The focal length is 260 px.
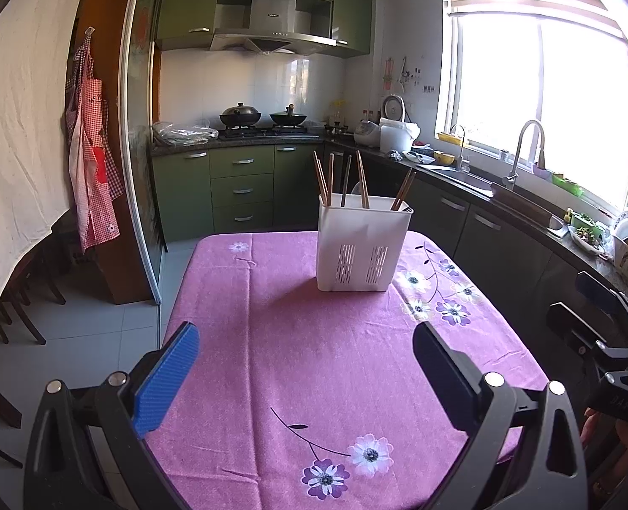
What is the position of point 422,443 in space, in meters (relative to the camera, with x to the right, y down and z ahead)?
(0.126, 0.216, 0.222)

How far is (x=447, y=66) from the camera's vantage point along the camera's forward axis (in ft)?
4.252

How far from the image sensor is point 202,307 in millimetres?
390

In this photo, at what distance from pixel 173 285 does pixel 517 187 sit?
2157 millimetres

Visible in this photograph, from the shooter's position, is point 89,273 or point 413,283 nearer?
point 413,283

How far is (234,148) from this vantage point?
1.628 metres

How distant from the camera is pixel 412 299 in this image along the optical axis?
17.58 inches

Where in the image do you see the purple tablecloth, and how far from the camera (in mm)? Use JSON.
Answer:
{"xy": [308, 356], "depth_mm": 333}

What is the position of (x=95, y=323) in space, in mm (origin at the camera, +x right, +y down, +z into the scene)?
(-1280, 408, 1087)

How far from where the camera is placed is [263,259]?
0.525 meters

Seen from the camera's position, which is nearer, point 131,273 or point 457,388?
point 457,388

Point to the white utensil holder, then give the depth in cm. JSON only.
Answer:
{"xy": [361, 246], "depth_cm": 40.6}

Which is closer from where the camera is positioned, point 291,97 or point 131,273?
point 131,273

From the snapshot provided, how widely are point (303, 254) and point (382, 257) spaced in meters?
0.191

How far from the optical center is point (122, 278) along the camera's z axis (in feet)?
3.851

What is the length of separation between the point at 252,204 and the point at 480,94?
1867 millimetres

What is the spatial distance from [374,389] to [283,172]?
1797mm

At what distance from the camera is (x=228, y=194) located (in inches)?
70.31

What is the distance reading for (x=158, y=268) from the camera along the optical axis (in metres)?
1.485
